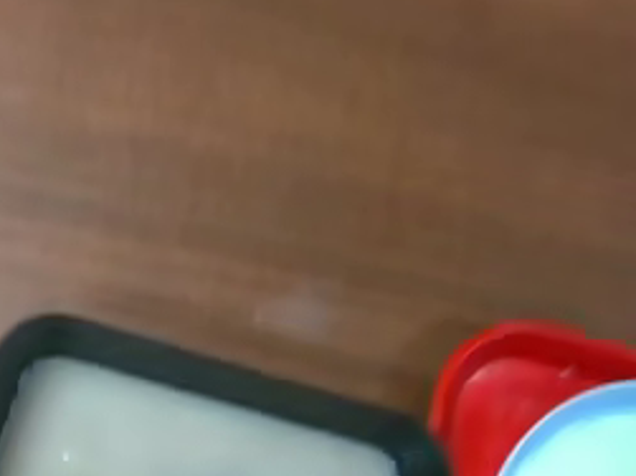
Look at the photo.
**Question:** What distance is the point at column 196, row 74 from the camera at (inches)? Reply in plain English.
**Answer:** Measured from the camera, the point at column 196, row 74 is 16.5 in away.

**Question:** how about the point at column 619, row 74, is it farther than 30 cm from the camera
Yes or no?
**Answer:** yes

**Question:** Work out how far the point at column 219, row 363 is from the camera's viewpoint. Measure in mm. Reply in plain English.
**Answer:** The point at column 219, row 363 sits 328 mm from the camera.

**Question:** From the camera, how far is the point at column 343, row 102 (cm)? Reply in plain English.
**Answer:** In camera coordinates, the point at column 343, row 102 has a depth of 43.4 cm.

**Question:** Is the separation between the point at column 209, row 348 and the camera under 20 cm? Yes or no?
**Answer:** no

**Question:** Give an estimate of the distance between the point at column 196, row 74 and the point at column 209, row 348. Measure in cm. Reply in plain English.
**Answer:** The distance from the point at column 196, row 74 to the point at column 209, row 348 is 14.3 cm.

